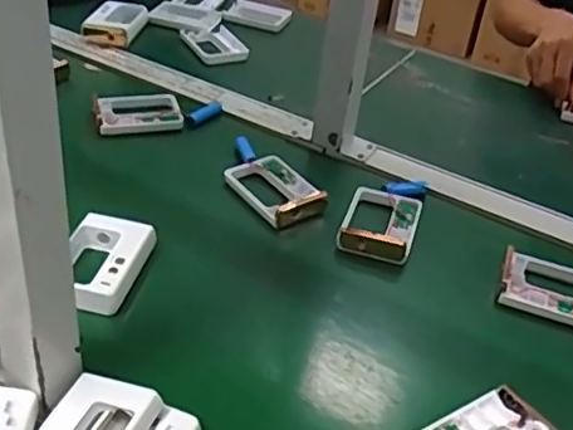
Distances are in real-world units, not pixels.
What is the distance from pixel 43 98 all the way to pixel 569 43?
0.773 m

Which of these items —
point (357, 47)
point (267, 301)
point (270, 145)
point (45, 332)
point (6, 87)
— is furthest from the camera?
point (270, 145)

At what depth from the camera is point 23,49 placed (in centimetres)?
34.0

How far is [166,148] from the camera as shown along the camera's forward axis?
2.629 ft

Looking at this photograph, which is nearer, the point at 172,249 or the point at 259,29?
the point at 172,249

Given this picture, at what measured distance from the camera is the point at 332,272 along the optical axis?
67.3 centimetres

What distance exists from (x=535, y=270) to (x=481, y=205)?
4.28 inches

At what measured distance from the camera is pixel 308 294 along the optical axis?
65.8cm

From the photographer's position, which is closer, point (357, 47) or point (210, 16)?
point (357, 47)

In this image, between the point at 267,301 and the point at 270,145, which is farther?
the point at 270,145

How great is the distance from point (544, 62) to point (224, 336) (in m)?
0.589

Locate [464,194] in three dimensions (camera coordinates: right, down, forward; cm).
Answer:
(19.2, -2.2, 77.2)

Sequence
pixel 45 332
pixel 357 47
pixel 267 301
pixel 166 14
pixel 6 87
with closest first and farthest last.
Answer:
pixel 6 87 < pixel 45 332 < pixel 267 301 < pixel 357 47 < pixel 166 14

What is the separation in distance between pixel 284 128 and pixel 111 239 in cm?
29.4

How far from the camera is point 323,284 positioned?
66.5cm

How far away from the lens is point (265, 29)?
109.1 centimetres

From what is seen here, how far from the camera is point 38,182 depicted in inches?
15.20

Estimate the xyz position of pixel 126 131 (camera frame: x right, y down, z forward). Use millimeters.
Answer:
(-184, -96, 809)

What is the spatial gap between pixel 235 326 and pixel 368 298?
0.418ft

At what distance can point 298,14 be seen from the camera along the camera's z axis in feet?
3.656

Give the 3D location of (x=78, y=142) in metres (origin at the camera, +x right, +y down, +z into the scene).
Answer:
(-0.230, -0.080, 0.781)

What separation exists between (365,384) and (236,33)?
2.183 feet

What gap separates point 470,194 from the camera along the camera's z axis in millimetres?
772
